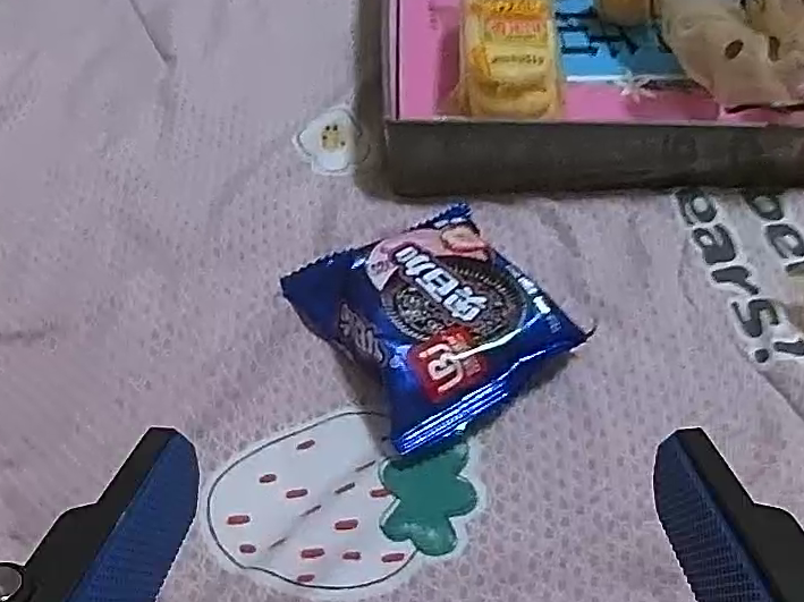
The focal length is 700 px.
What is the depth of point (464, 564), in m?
0.17
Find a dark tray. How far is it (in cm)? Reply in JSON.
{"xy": [671, 160], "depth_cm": 25.9}
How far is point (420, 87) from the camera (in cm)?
29.5
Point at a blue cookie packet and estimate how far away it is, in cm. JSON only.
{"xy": [439, 327], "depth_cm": 20.1}
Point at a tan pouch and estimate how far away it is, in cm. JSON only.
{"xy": [768, 41], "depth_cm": 25.2}
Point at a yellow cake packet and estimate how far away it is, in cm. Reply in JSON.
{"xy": [509, 32], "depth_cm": 27.4}
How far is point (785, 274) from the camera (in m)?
0.24
